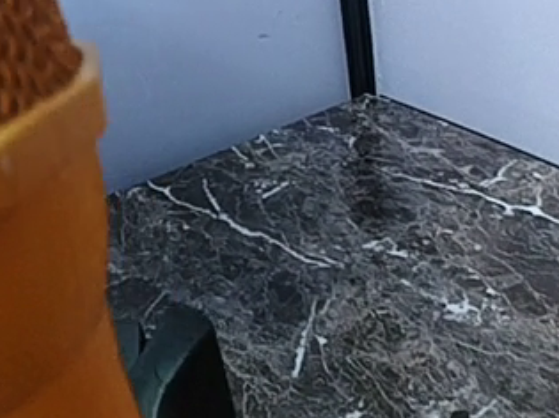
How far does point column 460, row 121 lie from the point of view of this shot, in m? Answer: The camera is 0.766 m from point column 460, row 121.
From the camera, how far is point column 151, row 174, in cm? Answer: Roughly 78.3 cm.
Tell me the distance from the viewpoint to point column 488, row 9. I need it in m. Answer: About 0.651 m from the camera.
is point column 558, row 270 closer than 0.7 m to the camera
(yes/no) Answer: yes
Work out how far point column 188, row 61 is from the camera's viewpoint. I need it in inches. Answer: 29.5 in from the camera.
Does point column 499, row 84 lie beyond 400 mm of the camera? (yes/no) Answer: yes
